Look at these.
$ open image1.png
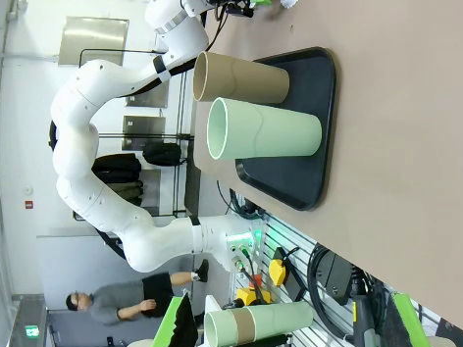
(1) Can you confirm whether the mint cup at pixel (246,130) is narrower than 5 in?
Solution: yes
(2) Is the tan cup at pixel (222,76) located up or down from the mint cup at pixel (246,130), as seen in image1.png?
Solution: up
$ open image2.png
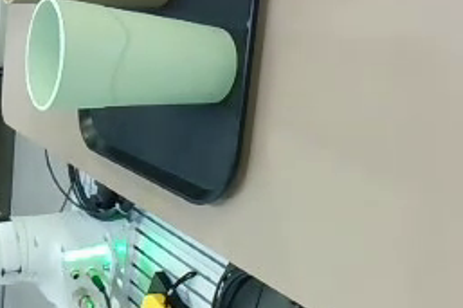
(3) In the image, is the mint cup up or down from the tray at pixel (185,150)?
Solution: up
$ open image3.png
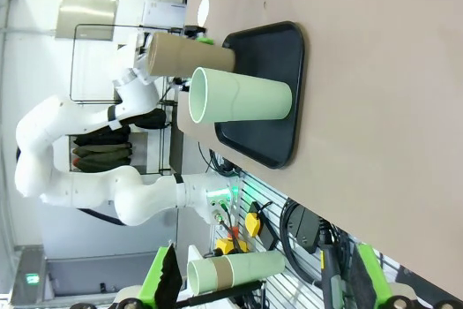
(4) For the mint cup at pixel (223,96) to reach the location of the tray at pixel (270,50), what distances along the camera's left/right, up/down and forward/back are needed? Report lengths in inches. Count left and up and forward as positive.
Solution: [-2.9, 4.7, 5.0]
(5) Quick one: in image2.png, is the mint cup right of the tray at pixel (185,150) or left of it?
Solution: left
